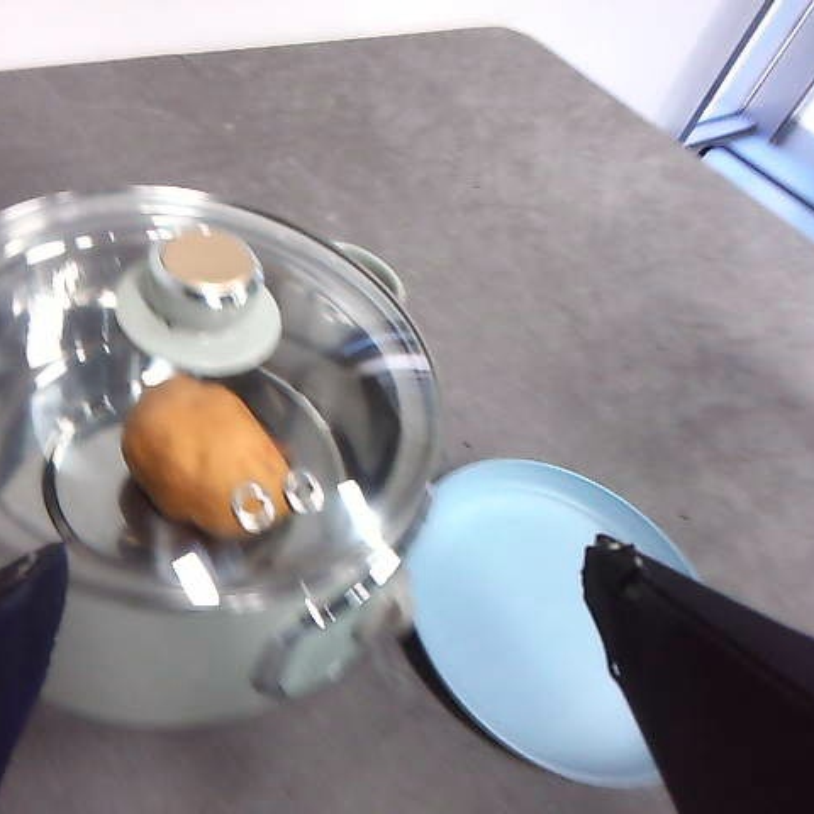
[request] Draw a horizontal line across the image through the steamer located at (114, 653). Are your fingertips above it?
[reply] Yes.
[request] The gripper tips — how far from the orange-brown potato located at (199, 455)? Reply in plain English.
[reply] approx 23.9 centimetres
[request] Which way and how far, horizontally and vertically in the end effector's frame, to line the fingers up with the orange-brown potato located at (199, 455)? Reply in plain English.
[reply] Move 6.2 centimetres left and 7.7 centimetres down.
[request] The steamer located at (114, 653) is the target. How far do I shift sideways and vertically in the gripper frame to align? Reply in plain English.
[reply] It's 8.6 centimetres left and 12.8 centimetres down in the gripper's frame.
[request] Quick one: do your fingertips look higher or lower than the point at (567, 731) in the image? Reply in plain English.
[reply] In the image, the fingertips appear higher than the point at (567, 731).
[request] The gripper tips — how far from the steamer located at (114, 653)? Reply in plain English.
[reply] approx 20.8 centimetres
